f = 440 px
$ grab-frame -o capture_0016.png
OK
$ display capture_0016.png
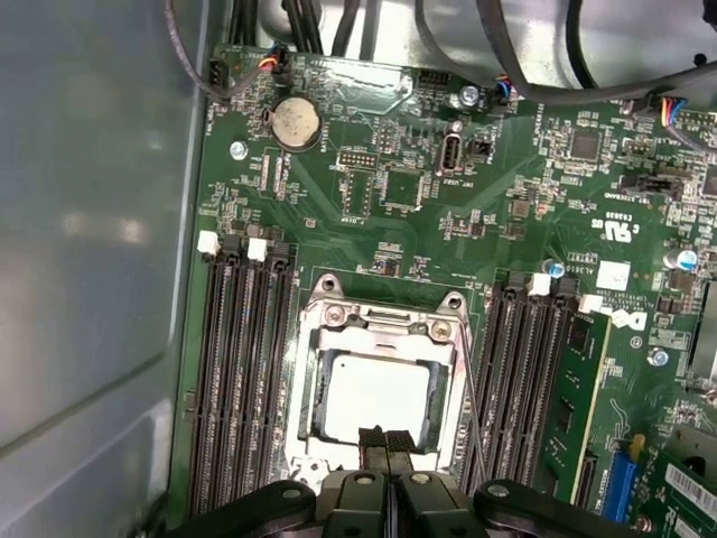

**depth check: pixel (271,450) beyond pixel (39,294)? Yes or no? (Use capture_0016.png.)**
yes

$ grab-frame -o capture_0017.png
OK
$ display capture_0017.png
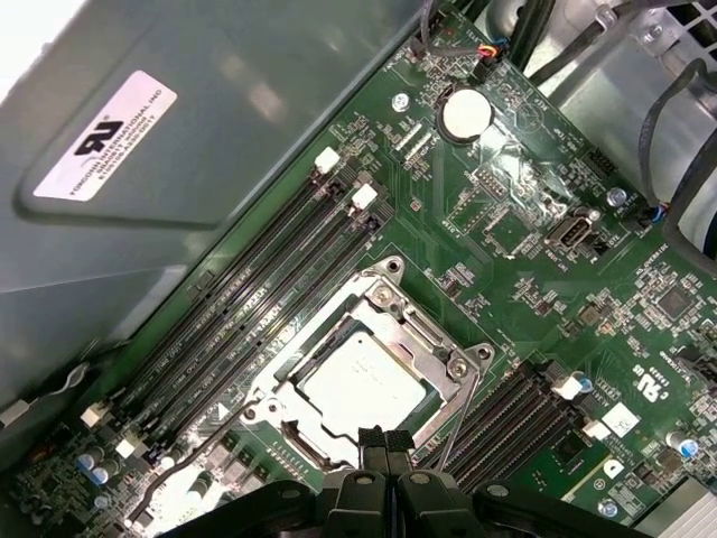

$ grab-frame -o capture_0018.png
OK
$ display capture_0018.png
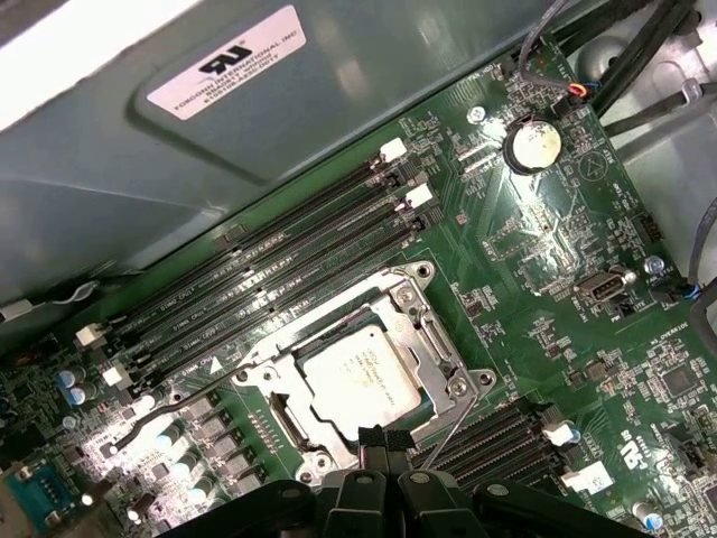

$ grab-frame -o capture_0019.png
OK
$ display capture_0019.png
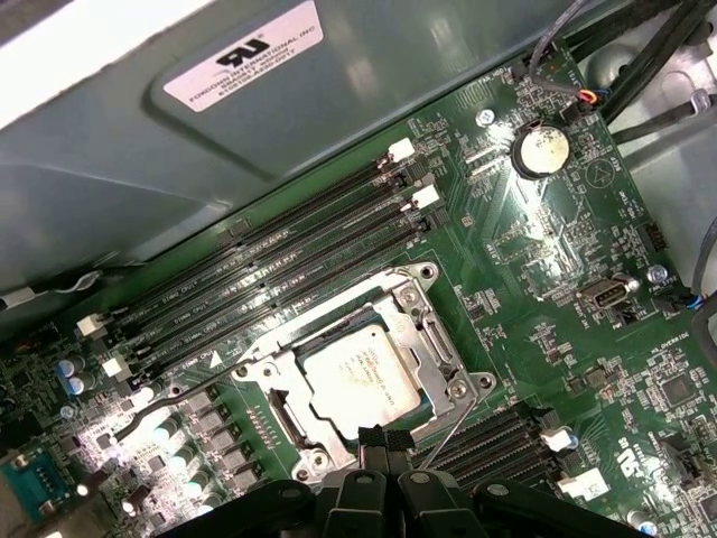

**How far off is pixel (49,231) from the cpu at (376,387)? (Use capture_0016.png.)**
13.2 cm

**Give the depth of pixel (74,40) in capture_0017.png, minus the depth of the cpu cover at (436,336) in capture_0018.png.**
-12.9 cm

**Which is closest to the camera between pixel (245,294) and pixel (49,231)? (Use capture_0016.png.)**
pixel (49,231)

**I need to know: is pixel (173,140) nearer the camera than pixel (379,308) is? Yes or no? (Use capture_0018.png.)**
yes

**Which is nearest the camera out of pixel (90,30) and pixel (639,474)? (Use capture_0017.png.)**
pixel (90,30)

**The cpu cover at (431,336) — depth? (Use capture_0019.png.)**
19.0 cm

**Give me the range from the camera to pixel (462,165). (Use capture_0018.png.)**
18.9 cm

